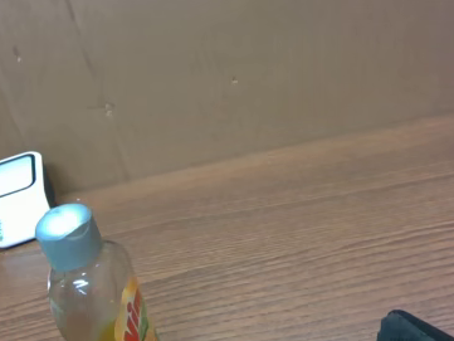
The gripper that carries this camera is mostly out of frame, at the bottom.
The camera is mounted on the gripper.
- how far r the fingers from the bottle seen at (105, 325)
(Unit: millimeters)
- ~141 millimetres
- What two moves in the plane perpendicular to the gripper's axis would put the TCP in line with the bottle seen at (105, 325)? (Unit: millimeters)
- left by 44 millimetres / down by 93 millimetres
